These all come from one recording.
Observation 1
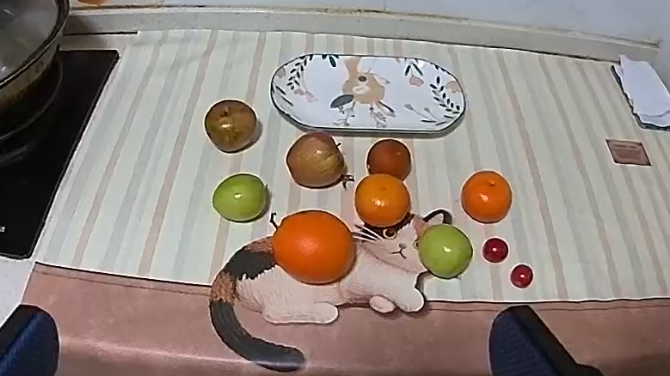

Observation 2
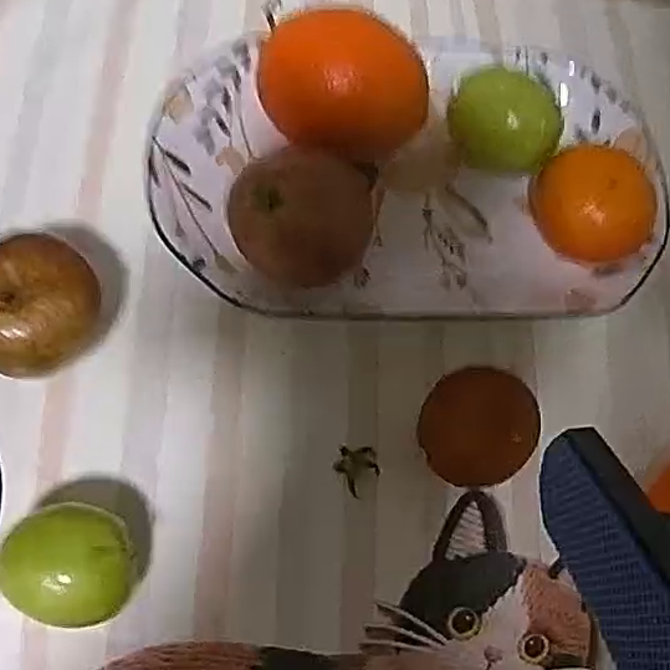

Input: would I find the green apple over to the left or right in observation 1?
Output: Right.
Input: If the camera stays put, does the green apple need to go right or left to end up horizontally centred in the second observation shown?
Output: Right.
